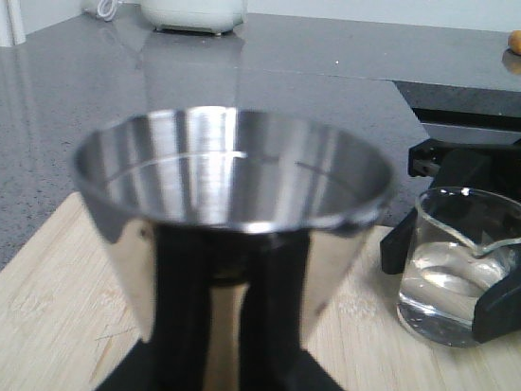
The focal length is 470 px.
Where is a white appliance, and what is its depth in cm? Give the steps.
Pixel: (212, 16)
Opposite edges: (146, 17), (244, 17)
Span in the image = 244 − 146 = 98 px
Real span ≈ 19.4 cm
Distance from the camera = focal length × real span ÷ span in the image = 470 × 19.4 ÷ 98 = 93.0 cm
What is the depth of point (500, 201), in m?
0.226
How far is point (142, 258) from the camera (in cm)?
6.3
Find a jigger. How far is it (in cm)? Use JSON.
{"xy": [233, 215], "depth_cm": 11.8}
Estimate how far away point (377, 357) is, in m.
0.212
